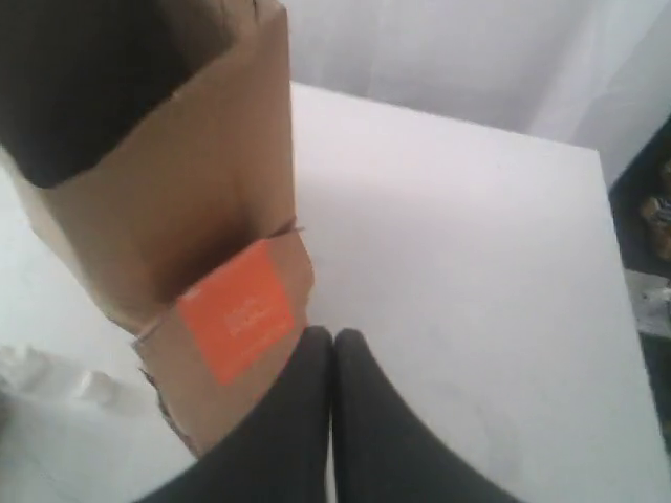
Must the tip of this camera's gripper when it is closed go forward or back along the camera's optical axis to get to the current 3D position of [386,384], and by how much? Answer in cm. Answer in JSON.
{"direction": "back", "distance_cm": 2.8}

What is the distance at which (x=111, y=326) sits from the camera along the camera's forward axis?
46.2 centimetres

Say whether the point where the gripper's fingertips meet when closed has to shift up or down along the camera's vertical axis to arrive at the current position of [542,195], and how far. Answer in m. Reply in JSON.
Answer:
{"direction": "up", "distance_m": 0.070}

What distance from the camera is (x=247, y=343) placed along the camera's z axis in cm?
32.4

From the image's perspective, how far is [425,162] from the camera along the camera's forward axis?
613 mm

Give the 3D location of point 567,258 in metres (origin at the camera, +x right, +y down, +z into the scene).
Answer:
(0.245, 0.031, 0.545)

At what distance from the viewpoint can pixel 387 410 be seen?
83 millimetres

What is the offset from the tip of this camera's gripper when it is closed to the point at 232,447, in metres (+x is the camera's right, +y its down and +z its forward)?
(-0.013, -0.002, -0.050)

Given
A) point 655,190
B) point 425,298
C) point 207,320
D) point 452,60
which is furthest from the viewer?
point 655,190

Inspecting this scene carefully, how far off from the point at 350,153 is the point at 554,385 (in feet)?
1.064

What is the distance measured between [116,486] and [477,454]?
10.89 inches

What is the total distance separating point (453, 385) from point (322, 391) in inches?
15.40

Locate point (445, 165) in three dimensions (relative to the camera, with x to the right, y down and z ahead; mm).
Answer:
(132, -76, 614)

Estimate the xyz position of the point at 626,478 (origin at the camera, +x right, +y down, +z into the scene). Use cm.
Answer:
(23.1, 19.8, 41.2)

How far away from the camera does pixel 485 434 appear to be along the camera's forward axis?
0.427 m

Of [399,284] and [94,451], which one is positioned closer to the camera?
[94,451]

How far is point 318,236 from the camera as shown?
536 mm

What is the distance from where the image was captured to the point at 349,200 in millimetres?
568

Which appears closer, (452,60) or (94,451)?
(94,451)

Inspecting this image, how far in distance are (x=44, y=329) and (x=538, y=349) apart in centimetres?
44.1

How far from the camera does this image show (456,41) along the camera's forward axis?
0.663 metres

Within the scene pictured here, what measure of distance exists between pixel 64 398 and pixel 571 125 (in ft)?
2.290

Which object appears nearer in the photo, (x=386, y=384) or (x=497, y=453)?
(x=386, y=384)

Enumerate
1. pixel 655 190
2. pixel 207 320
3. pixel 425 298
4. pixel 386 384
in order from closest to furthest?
pixel 386 384 < pixel 207 320 < pixel 425 298 < pixel 655 190

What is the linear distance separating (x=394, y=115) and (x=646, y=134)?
36.7cm

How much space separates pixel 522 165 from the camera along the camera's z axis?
24.61 inches

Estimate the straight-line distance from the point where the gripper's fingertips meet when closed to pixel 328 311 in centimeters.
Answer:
36.7
